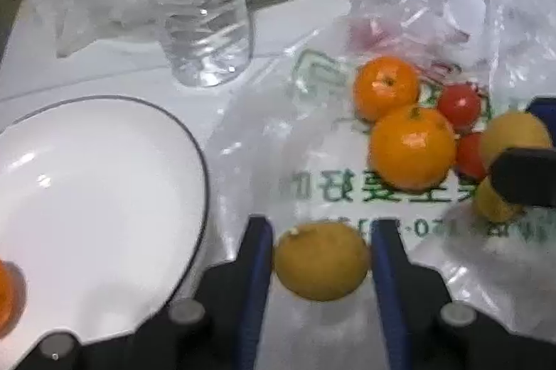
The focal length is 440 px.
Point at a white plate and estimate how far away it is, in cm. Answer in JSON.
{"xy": [90, 195], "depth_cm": 21.9}
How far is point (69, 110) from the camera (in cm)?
24.0
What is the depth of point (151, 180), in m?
0.22
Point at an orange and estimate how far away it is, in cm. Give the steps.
Pixel: (410, 140)
Edges: (369, 146), (455, 150)
Size in the image = sqrt((455 - 369)^2 + (150 - 146)^2) = 86 px
Real size: about 4.4 cm
Distance = focal length * real size / size in the image = 440 * 4.4 / 86 = 22.5 cm
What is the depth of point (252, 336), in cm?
8.3
